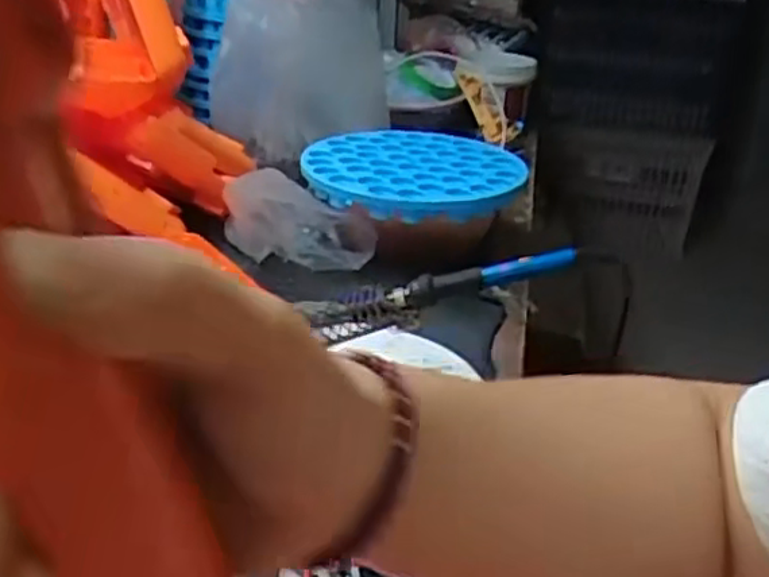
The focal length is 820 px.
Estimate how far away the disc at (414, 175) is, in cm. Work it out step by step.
Edge pixels: (300, 161), (525, 185)
True size ≈ 23.2 cm
Size in pixels = sqrt((525 - 300)^2 + (185 - 161)^2) = 226 px
Depth = focal length * true size / size in pixels = 820 * 23.2 / 226 = 84.2 cm
